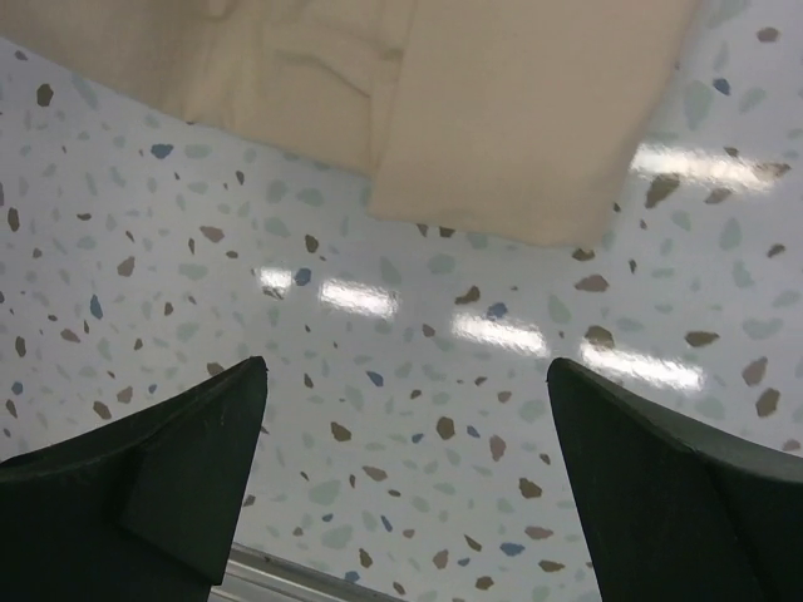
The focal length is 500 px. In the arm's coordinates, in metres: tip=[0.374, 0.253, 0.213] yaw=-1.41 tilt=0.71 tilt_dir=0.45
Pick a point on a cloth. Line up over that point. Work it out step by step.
Cloth: at (492, 118)
Going straight down, the gripper lands at: (477, 277)
Gap right in the picture ≈ 0.010 m
Gap up in the picture ≈ 0.098 m
Picture right, in the arm's axes = (cos(yaw), sin(yaw)) = (cos(-1.41), sin(-1.41)) = (0.160, -0.987)
Picture up, in the arm's axes = (-sin(yaw), cos(yaw)) = (0.987, 0.160)
Move = gap right × picture right + gap up × picture up = 0.010 × (0.160, -0.987) + 0.098 × (0.987, 0.160) = (0.098, 0.006) m
Goal = tip + move = (0.374, 0.253) + (0.098, 0.006) = (0.472, 0.259) m
Length of the move = √(0.098² + 0.006²) = 0.098 m
Already lined up (within 0.02 m)? 0.098 ≥ 0.02, so no
